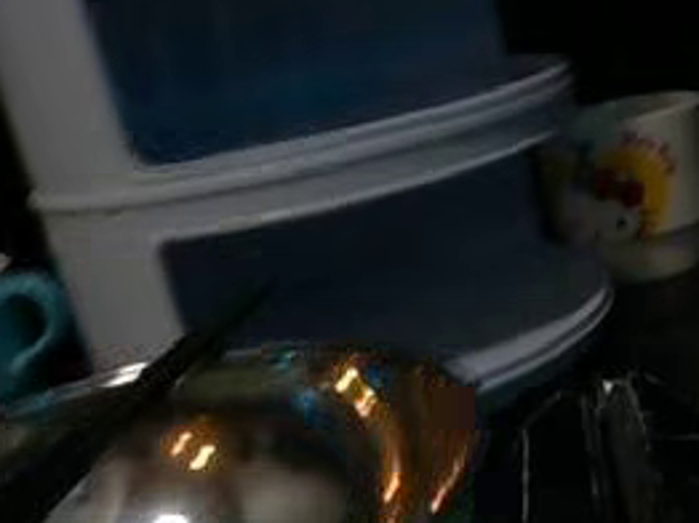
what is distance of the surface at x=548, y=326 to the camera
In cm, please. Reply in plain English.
The camera is separated from the surface at x=548, y=326 by 43.4 centimetres.

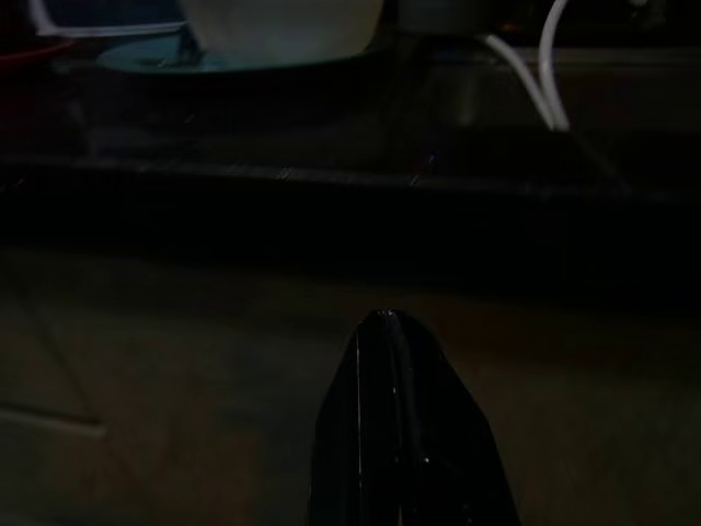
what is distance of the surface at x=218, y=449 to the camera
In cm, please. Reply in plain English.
The camera is separated from the surface at x=218, y=449 by 32.9 centimetres.

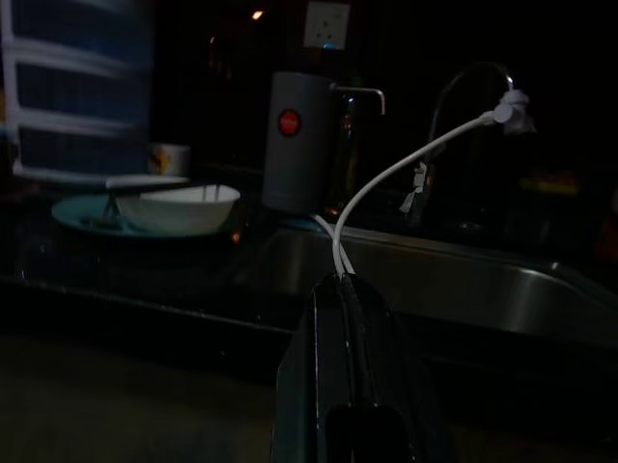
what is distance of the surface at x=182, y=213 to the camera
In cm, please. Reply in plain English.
The camera is separated from the surface at x=182, y=213 by 42.1 centimetres.

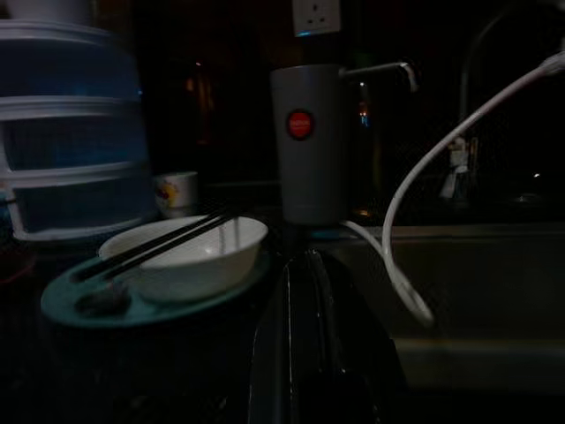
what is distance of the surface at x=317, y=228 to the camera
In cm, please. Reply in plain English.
The camera is separated from the surface at x=317, y=228 by 57.4 centimetres.

